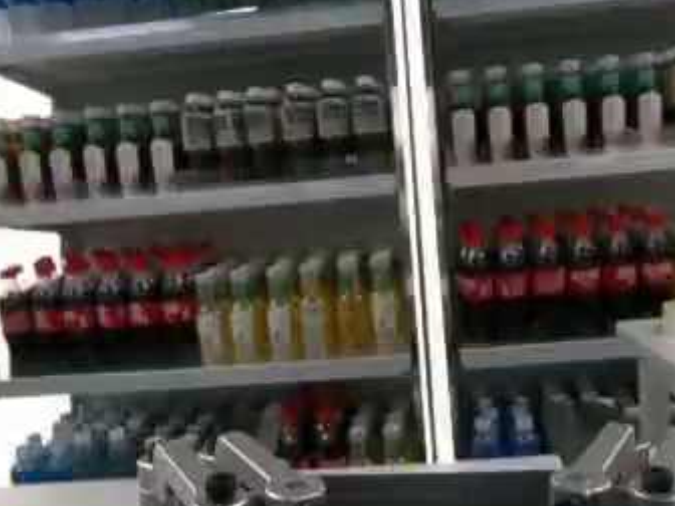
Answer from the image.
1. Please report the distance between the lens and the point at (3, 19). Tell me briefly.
Approximately 150 cm.
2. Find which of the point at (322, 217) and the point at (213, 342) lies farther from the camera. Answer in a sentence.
The point at (322, 217) is further.
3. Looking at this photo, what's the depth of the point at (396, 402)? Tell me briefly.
Estimated at 149 cm.
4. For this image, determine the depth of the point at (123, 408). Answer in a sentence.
I'd estimate 160 cm.
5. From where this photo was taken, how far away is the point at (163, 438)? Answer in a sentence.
It's about 142 cm away.
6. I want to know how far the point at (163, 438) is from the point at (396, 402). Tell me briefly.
Looks like 50 cm.
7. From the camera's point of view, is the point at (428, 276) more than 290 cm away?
No.
